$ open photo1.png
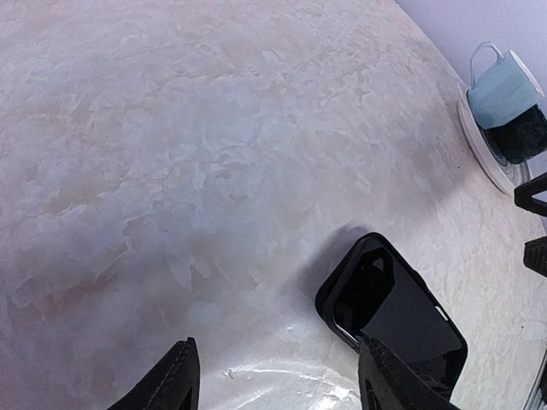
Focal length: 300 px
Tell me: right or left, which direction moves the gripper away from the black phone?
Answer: Left
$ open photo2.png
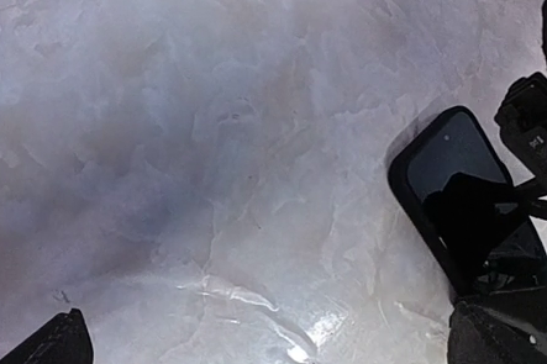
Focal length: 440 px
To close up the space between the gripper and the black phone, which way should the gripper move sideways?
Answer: Right
